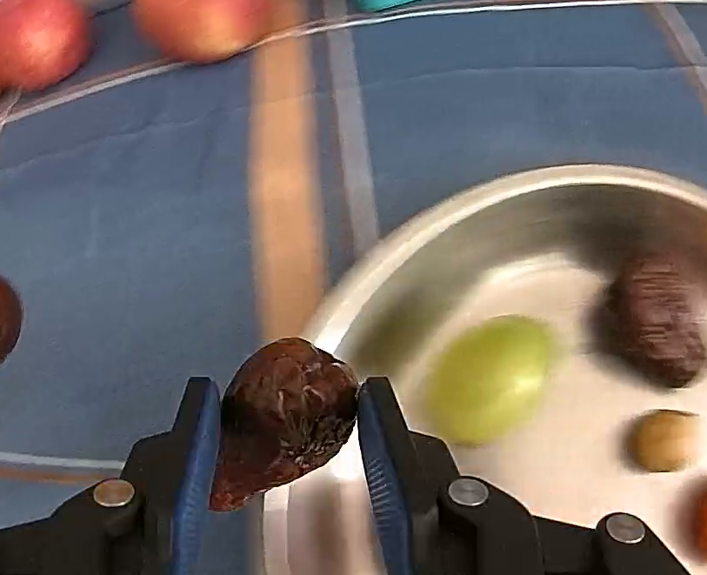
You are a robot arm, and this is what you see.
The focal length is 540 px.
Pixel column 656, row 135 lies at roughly 218 millimetres from the camera.
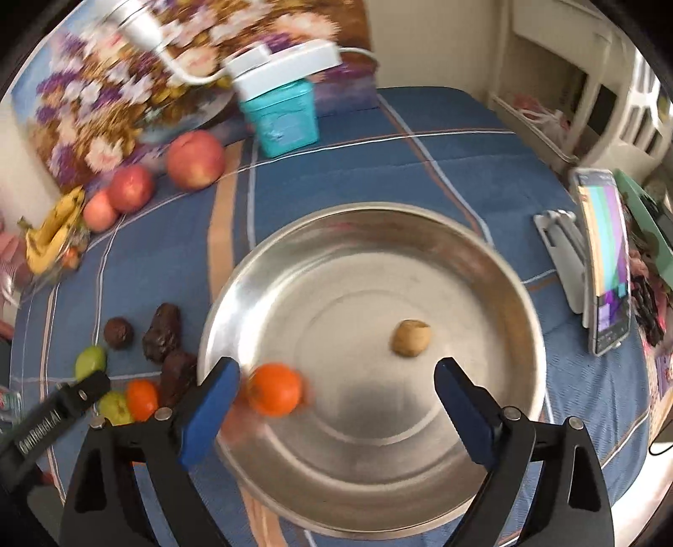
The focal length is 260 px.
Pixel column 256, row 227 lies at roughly 222 millimetres from the camera.
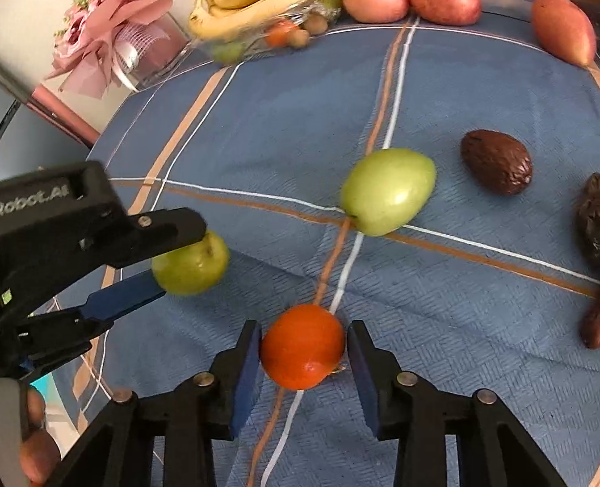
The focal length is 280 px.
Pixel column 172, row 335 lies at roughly 168 millimetres from the camera.
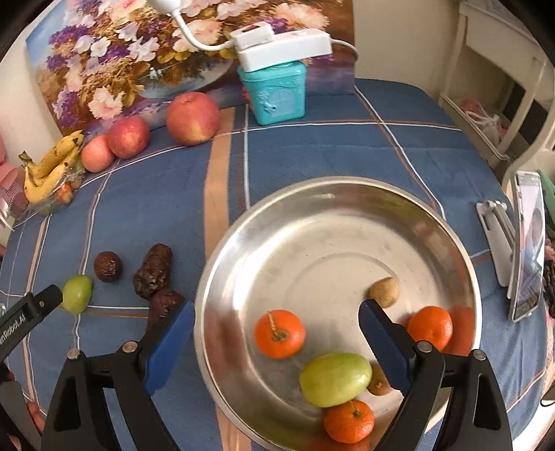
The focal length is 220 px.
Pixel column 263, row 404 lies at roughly 121 millimetres from the camera.
